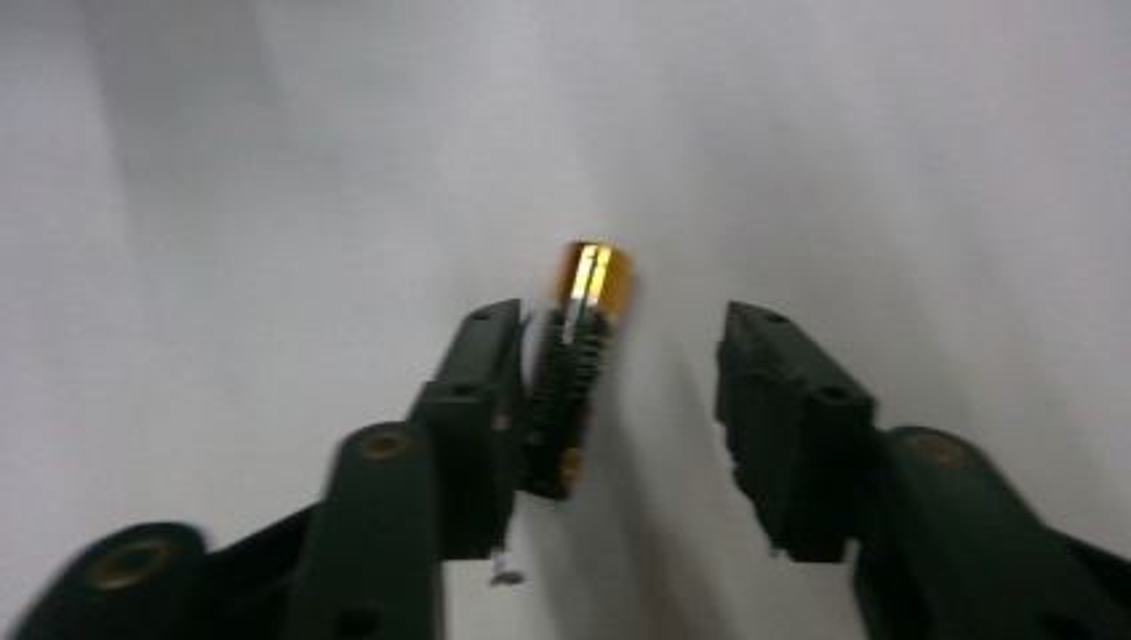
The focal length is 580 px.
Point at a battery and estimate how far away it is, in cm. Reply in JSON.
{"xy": [580, 350], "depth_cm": 11.1}
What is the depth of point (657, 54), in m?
0.137
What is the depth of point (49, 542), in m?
0.120
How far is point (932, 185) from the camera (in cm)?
12.9
